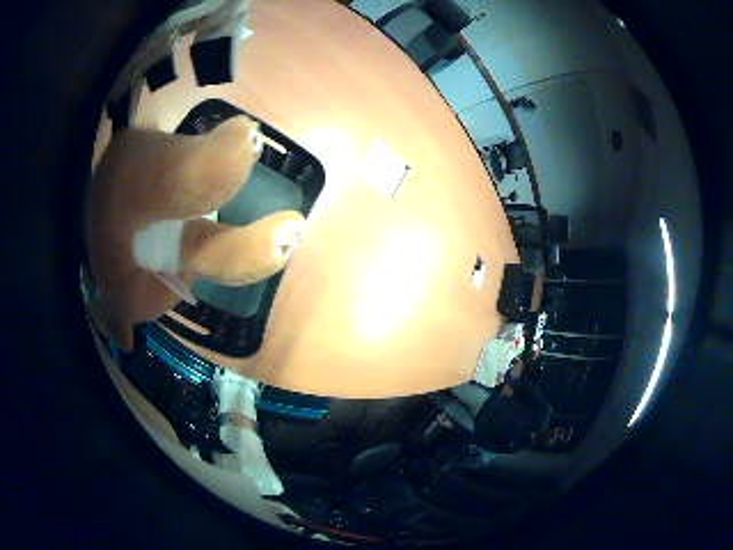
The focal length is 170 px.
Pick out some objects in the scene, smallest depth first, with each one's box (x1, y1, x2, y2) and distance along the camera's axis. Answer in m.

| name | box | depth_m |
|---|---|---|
| black office chair | [497, 264, 536, 323] | 1.066 |
| black office chair | [488, 140, 529, 181] | 2.137 |

